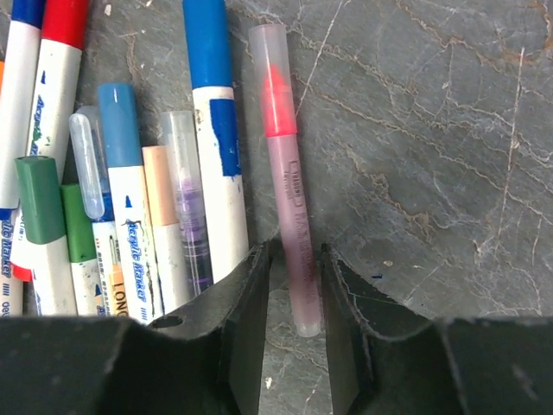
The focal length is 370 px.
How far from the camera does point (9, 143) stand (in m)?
0.141

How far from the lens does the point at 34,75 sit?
140 mm

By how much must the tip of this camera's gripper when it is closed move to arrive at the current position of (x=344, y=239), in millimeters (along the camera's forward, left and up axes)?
(3, -20, 4)

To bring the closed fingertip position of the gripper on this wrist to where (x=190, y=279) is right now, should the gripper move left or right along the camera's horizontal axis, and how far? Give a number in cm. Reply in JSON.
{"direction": "left", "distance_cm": 4.2}

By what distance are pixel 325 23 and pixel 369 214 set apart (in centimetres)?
7.5

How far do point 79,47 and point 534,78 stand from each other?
0.172m

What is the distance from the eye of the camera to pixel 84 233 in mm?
148

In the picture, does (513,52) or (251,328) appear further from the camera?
(513,52)

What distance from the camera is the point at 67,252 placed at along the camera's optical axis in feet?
0.488

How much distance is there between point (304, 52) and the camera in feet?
0.464

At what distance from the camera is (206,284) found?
15.0 cm

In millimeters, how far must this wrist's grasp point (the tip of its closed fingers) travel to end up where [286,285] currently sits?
18

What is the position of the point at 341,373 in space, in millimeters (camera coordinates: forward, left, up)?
(79, -14, -36)

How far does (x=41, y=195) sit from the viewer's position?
13.6 centimetres

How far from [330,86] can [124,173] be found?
0.084 metres

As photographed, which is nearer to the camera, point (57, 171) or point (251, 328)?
point (251, 328)

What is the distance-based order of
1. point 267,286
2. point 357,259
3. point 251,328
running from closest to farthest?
point 251,328 → point 267,286 → point 357,259

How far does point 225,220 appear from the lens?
0.462 feet

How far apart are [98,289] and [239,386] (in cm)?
10.1

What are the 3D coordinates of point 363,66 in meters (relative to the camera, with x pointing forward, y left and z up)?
(0.141, -0.033, 0.054)

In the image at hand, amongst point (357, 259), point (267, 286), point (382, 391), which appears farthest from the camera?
point (357, 259)

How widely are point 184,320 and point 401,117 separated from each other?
111mm

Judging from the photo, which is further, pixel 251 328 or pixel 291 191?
pixel 291 191

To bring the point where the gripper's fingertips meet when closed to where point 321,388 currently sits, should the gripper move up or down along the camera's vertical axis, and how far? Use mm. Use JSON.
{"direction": "down", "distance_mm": 63}

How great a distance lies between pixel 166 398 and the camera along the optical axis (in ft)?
0.148

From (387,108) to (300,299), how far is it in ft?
0.270

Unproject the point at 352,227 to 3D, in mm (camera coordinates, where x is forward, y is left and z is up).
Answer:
(151, -31, -8)
